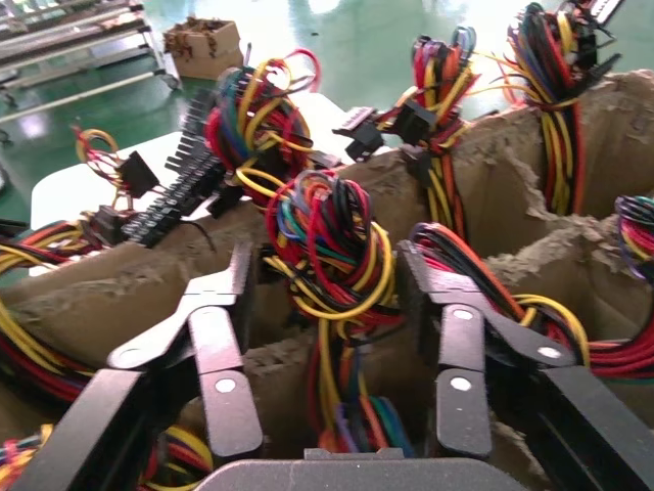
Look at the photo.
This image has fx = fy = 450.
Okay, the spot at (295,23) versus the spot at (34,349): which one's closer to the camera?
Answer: the spot at (34,349)
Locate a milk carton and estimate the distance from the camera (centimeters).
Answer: not visible
